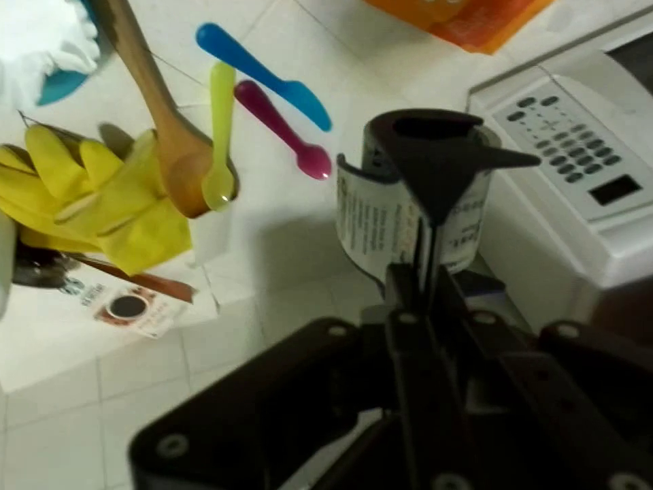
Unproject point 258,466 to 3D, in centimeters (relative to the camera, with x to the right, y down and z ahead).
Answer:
(-1.2, 3.9, 8.7)

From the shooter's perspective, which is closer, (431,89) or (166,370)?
(431,89)

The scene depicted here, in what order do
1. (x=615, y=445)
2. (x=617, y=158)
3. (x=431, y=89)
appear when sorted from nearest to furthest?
(x=615, y=445) < (x=617, y=158) < (x=431, y=89)

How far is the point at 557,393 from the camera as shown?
3.63 inches

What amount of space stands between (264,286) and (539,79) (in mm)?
440

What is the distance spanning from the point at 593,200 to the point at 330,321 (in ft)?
1.304

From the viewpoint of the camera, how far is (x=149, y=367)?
26.79 inches

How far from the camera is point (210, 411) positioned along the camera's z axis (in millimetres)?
93

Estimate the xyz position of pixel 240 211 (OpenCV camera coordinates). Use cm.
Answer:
(-10.2, -4.0, 59.0)

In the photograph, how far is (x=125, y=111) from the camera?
445mm

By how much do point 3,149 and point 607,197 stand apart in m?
0.522

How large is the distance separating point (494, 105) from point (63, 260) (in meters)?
0.486

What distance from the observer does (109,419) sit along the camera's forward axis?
639 mm

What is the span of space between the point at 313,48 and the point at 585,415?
43.5 centimetres

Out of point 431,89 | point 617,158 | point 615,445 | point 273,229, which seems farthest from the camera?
point 273,229

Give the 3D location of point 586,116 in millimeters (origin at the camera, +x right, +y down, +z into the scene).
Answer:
(251, -124, 484)

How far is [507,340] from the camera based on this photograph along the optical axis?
118mm

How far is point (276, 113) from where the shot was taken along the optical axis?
0.496 m

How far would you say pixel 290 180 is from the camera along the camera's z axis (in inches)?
22.79

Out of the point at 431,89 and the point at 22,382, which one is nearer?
the point at 431,89

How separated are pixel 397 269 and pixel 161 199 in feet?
1.249

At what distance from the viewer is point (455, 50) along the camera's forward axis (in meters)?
0.517

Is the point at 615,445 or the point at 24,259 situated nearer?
the point at 615,445
